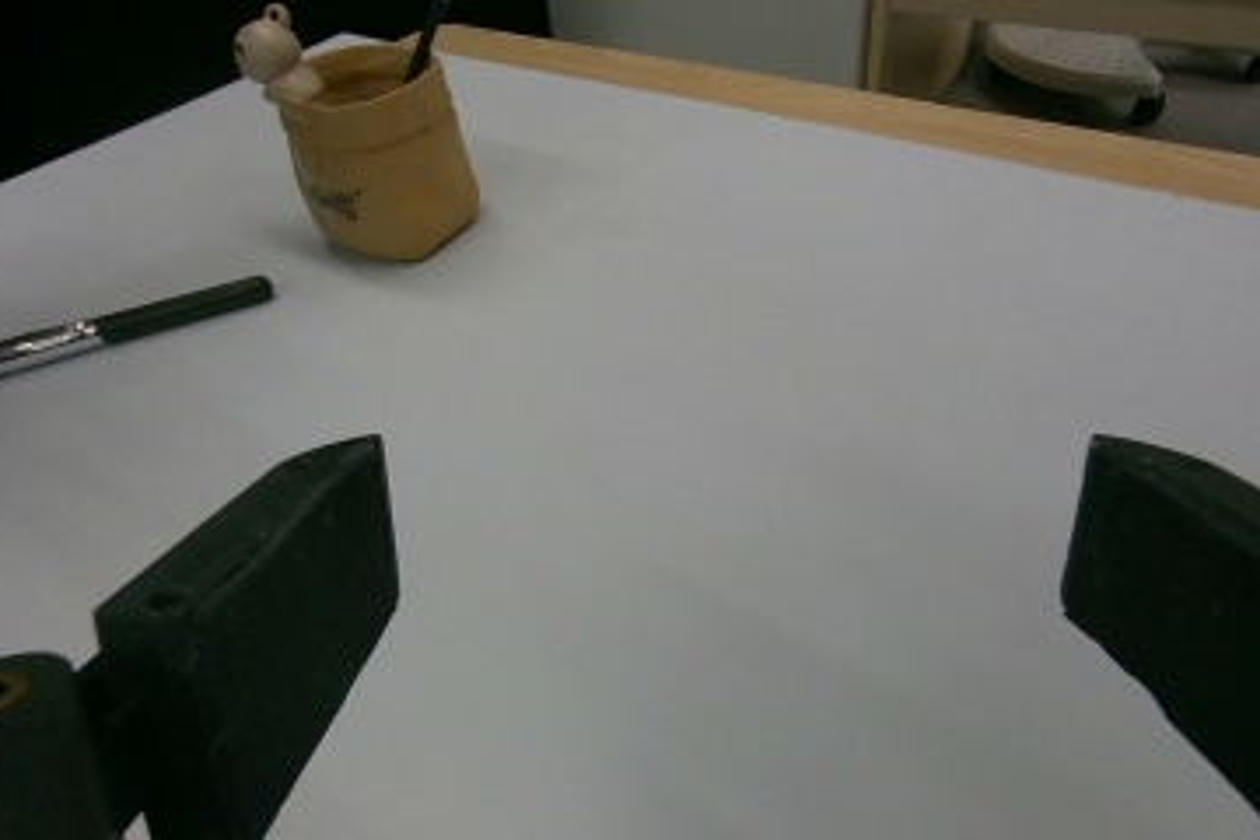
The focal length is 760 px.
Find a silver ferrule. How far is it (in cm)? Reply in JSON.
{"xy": [71, 341], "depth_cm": 33.1}
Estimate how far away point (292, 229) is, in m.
0.40
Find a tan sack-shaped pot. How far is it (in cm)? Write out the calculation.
Position in the image: (386, 180)
Edges: (348, 50), (409, 258)
Apparent span = sqrt((409 - 348)^2 + (258 - 50)^2) = 217 px
Actual span ≈ 10.2 cm
Depth = focal length * actual span / apparent span = 760 * 10.2 / 217 = 35.7 cm
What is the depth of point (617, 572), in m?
0.23
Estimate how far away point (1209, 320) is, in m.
0.28
